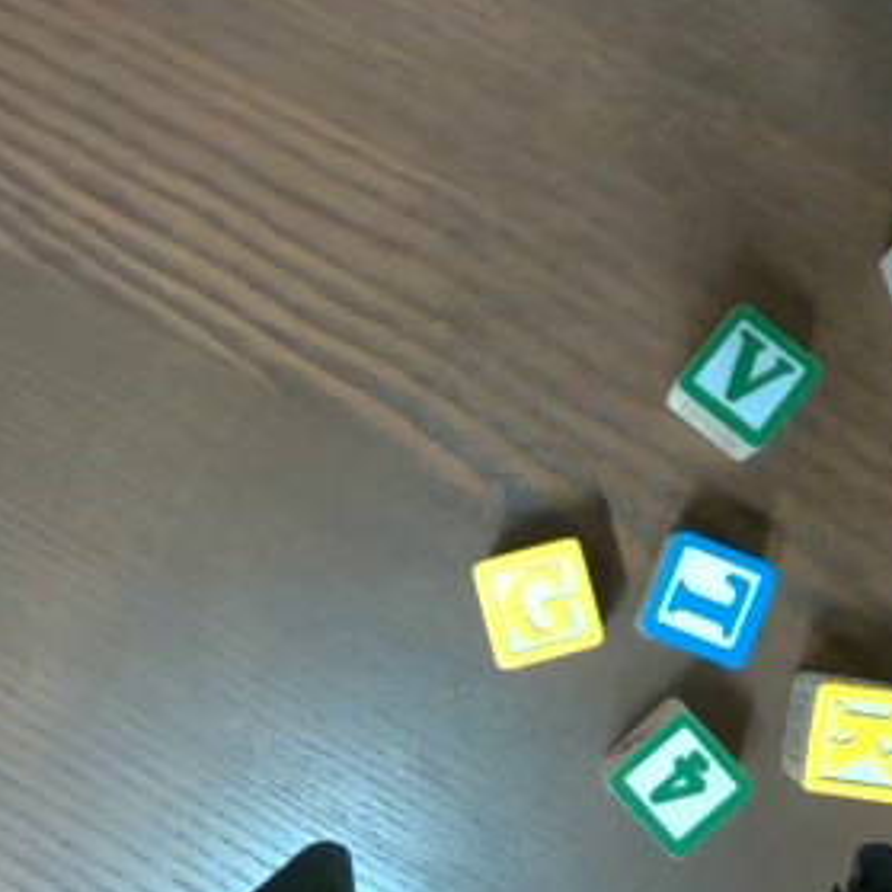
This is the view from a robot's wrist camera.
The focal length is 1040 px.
range to the yellow cube at <535, 596> - 28.3 cm
grip width for the blue-faced cube at <714, 586> - 3.1 cm
gripper opening for the yellow cube at <535, 596> - 3.0 cm
the blue-faced cube at <714, 586> camera distance - 28.4 cm
distance the blue-faced cube at <714, 586> to the yellow cube at <535, 596> - 4.9 cm
